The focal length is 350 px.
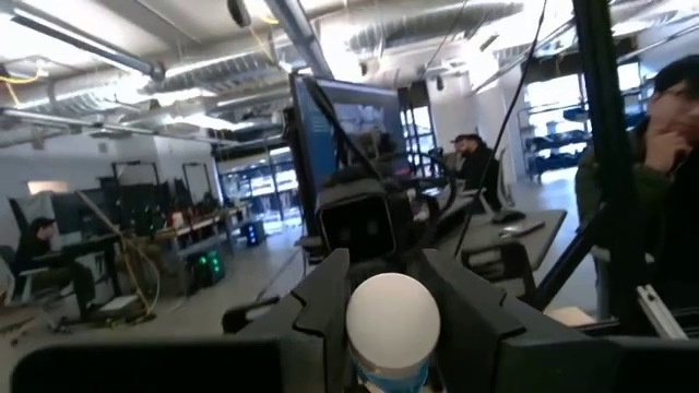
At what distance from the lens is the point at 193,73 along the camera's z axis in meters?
4.066

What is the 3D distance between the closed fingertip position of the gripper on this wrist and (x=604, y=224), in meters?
0.551

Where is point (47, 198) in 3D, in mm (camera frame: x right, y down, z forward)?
(-3130, -18, 3593)

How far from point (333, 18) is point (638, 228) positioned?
3746 mm

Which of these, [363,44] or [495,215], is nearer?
[495,215]

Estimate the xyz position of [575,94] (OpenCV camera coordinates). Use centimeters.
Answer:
(310.5, -147.2, 488.9)

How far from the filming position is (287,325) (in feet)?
0.203

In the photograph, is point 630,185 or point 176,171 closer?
point 630,185

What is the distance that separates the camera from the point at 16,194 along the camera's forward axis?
4261 millimetres

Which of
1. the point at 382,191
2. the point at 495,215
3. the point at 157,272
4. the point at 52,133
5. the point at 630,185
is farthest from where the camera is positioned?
the point at 52,133

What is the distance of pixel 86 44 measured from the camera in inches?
125.19

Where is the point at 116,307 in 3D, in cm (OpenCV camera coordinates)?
(-249.5, 113.6, 370.4)

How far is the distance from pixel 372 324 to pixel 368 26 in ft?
13.055

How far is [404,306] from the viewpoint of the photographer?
0.266 ft

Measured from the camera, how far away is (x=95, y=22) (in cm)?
329.5

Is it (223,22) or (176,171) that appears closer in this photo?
(223,22)

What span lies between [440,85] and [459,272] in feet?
18.472

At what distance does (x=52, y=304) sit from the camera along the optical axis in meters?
3.808

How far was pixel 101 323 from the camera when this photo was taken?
11.884 feet

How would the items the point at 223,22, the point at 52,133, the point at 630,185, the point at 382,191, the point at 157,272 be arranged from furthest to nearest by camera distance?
the point at 52,133 → the point at 157,272 → the point at 223,22 → the point at 630,185 → the point at 382,191

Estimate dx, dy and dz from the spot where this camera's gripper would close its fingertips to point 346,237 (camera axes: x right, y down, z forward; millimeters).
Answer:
(-14, 5, 114)

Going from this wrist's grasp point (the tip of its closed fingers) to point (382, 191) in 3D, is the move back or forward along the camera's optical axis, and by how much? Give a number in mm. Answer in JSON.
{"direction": "forward", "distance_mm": 111}

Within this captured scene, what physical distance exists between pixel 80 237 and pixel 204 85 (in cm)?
220.4

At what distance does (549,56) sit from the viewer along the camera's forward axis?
493.1 cm

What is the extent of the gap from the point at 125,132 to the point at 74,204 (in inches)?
63.35

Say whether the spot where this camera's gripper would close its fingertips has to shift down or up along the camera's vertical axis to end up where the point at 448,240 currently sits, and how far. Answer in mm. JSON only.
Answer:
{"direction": "down", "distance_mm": 111}

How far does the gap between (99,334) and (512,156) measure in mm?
5381
